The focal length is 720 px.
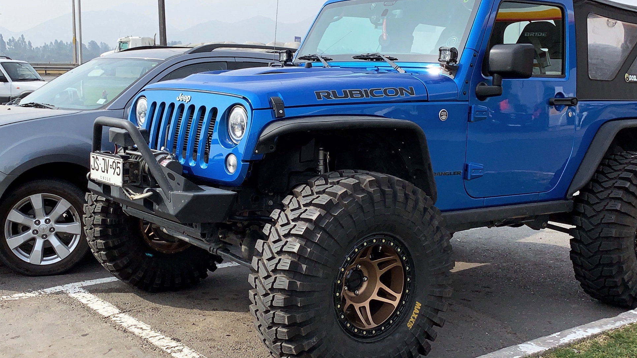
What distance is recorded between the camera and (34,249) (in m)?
5.51

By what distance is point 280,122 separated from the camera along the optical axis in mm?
3529

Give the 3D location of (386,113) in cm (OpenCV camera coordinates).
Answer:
(37, -36, 392)

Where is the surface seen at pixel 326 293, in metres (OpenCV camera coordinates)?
(0.04, 0.54, 3.42)

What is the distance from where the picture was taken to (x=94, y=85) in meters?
6.30

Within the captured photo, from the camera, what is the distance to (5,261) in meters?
5.42

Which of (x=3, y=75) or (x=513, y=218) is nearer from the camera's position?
(x=513, y=218)

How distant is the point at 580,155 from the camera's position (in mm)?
5113

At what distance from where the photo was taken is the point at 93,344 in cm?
426

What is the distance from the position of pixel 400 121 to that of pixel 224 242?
3.81 ft

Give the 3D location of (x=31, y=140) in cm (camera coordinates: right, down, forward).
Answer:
(-221, -30, 545)

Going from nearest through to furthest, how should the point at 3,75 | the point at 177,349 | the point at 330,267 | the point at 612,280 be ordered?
the point at 330,267 → the point at 177,349 → the point at 612,280 → the point at 3,75

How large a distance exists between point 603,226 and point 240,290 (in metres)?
2.64

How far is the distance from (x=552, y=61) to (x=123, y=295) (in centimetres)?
343

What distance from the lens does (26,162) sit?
17.6 ft

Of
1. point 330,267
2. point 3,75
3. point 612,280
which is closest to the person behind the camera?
point 330,267

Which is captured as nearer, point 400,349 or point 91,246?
point 400,349

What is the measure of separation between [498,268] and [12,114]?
434 cm

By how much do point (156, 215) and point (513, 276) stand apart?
136 inches

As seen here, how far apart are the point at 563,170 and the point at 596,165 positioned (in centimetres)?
24

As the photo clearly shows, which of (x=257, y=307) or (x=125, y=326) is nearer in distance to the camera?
(x=257, y=307)

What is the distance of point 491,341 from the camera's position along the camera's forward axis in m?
4.58

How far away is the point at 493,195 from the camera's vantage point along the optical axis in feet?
15.2
